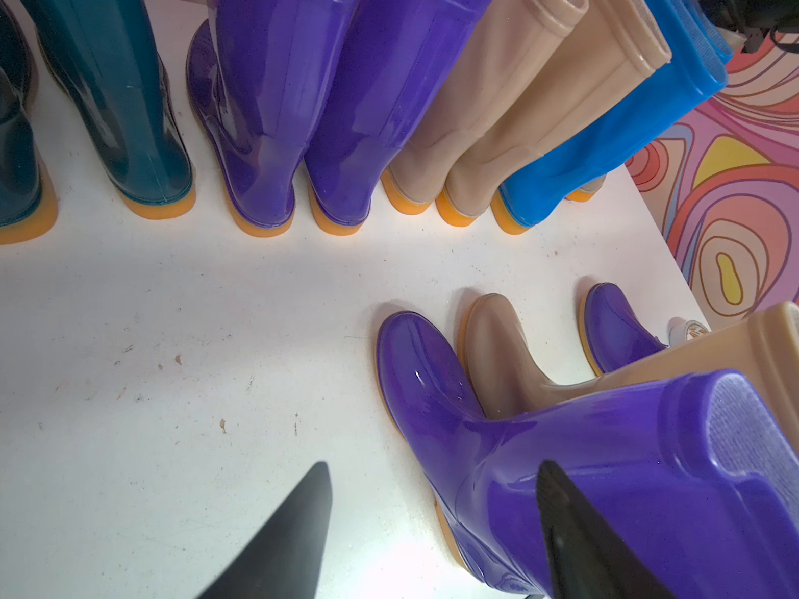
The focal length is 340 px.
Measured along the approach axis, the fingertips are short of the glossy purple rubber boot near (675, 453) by 2.4 centimetres.
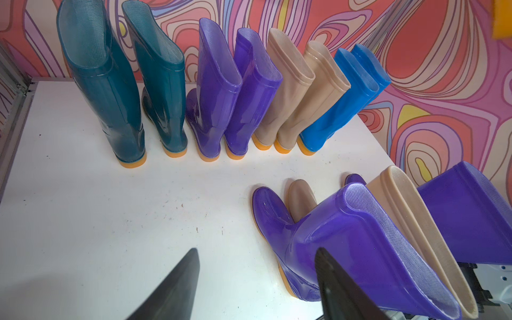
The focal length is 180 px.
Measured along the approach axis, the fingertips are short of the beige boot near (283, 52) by 35.8 centimetres.
